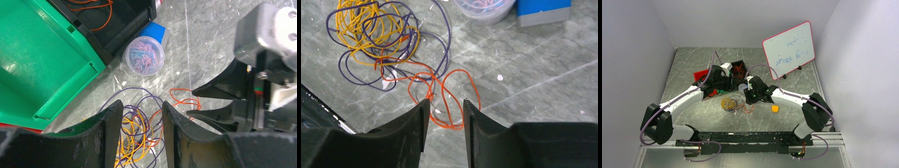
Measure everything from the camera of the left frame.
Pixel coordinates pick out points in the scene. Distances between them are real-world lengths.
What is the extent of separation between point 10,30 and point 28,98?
0.097 metres

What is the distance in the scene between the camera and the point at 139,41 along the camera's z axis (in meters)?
0.222

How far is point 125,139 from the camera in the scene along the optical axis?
0.886 feet

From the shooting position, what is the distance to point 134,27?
0.753ft

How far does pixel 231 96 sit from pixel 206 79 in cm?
12.0

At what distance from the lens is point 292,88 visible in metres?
0.128

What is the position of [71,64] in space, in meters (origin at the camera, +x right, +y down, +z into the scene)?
(-0.120, -0.030, 0.235)

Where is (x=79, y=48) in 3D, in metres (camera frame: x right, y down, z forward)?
(-0.089, -0.045, 0.193)

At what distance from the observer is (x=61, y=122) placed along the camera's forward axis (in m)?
0.234

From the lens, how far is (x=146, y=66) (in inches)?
9.33

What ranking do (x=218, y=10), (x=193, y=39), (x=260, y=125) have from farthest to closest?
(x=218, y=10) > (x=193, y=39) > (x=260, y=125)

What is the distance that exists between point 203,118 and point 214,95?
0.133 feet

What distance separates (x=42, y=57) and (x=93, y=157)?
21.3cm

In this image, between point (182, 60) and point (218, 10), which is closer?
point (182, 60)

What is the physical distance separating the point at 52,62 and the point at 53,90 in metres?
0.043

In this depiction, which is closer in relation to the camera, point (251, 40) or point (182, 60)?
point (251, 40)

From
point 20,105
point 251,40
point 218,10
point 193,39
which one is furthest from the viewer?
point 218,10

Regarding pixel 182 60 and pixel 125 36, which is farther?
pixel 182 60

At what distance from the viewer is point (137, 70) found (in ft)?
0.739

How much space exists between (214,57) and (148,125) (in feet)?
0.696

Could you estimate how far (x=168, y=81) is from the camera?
30.1cm

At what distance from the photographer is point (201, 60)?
1.081 ft

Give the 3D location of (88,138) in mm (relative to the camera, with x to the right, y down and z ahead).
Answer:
(-26, 23, 64)
